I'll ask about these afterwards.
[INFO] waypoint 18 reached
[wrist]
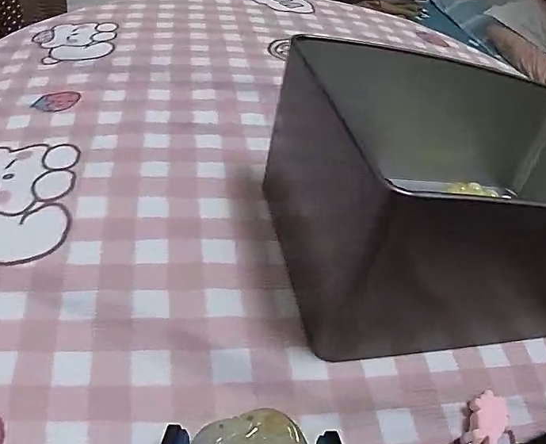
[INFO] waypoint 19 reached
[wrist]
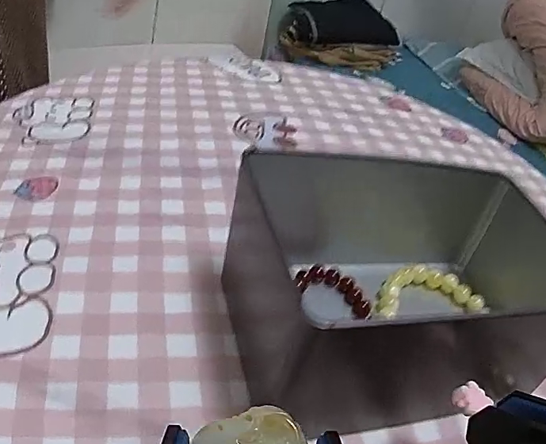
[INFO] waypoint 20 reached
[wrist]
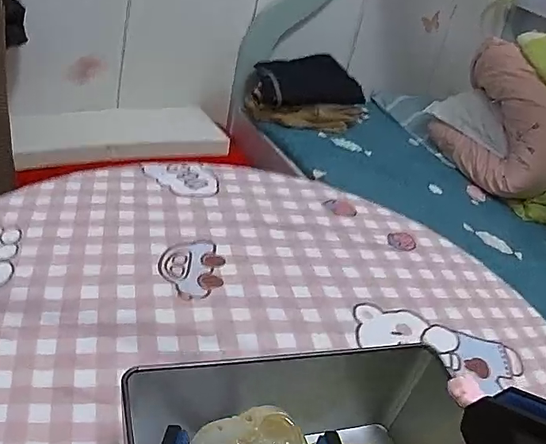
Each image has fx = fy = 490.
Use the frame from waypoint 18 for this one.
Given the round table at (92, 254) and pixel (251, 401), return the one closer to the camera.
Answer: The closer one is pixel (251, 401).
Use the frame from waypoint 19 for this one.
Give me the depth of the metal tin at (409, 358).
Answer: Approximately 0.148 meters.
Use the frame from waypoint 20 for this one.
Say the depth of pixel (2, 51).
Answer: 0.912 meters or so.
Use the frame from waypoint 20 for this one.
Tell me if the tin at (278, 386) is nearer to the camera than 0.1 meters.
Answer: No.
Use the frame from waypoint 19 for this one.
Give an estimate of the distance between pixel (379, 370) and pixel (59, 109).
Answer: Best guess: 0.311 meters.
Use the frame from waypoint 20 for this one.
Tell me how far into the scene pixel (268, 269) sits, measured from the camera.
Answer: Maybe 0.357 meters.
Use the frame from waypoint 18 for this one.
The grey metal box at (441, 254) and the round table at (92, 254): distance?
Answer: 0.117 meters
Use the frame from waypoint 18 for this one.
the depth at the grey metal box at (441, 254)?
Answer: Depth: 0.121 meters.
